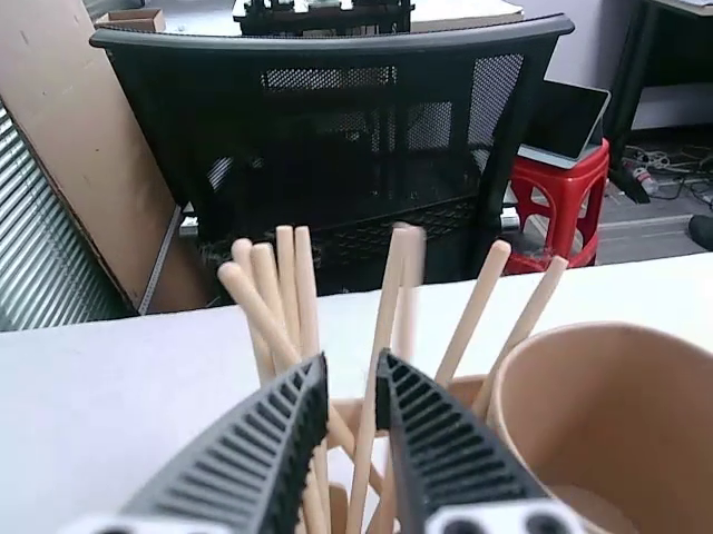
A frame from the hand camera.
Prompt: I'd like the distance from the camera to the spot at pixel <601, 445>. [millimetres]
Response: 185 millimeters

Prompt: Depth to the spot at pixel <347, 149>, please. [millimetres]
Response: 620 millimeters

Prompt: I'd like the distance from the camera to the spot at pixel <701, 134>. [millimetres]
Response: 2354 millimeters

